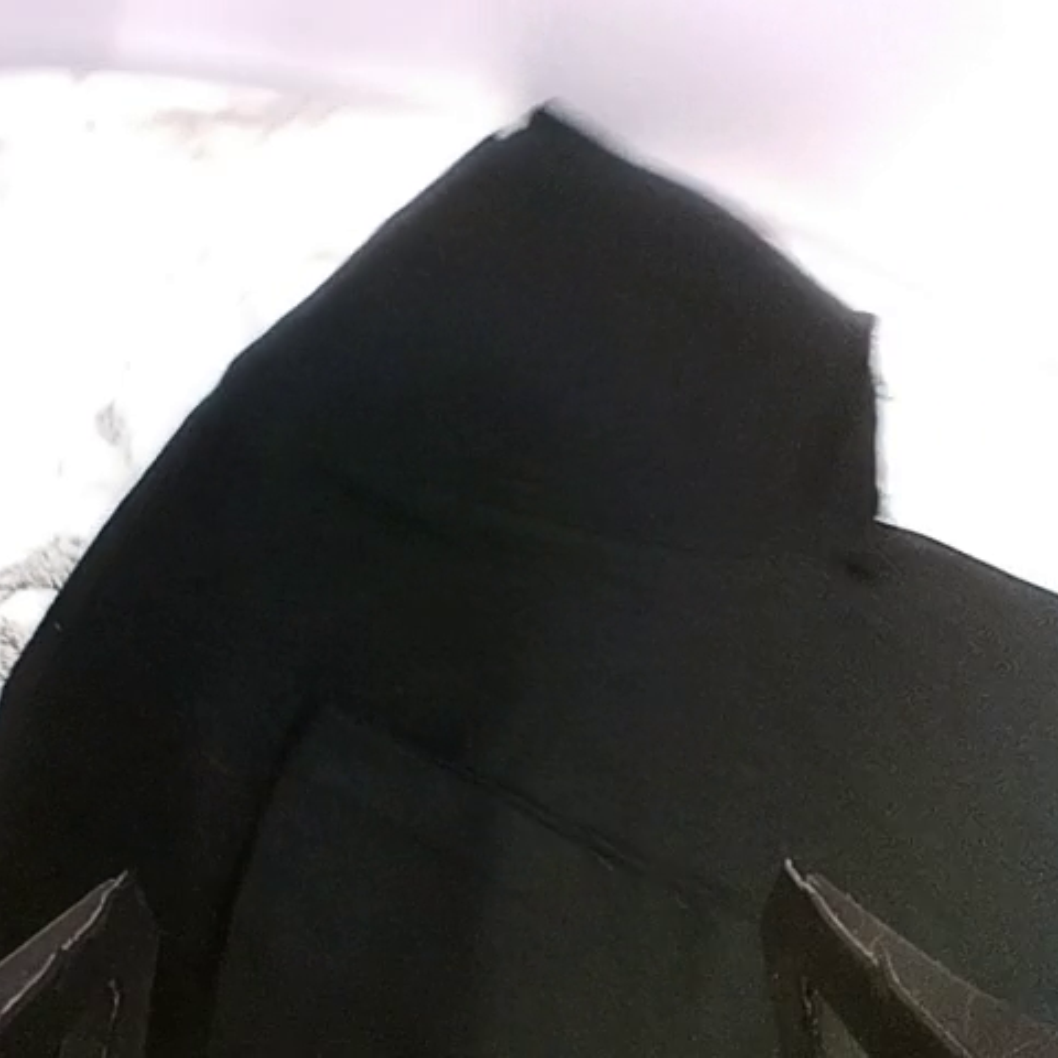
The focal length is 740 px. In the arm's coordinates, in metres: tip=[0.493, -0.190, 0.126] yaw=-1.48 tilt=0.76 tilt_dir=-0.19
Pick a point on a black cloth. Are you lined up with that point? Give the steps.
Black cloth: pixel (505, 627)
Going straight down, the gripper lands at: (363, 846)
Offset right in the image ≈ 0.042 m
Offset up in the image ≈ 0.063 m
Image right, in the arm's axes = (cos(yaw), sin(yaw)) = (cos(-1.48), sin(-1.48)) = (0.091, -0.996)
Image up, in the arm's axes = (-sin(yaw), cos(yaw)) = (0.996, 0.091)
Move = offset right × image right + offset up × image up = 0.042 × (0.091, -0.996) + 0.063 × (0.996, 0.091) = (0.067, -0.036) m
New position = tip + move = (0.493, -0.190) + (0.067, -0.036) = (0.560, -0.226) m
Distance to move = √(0.067² + (-0.036)²) = 0.076 m
Lined up (within 0.02 m)? 0.076 ≥ 0.02, so no
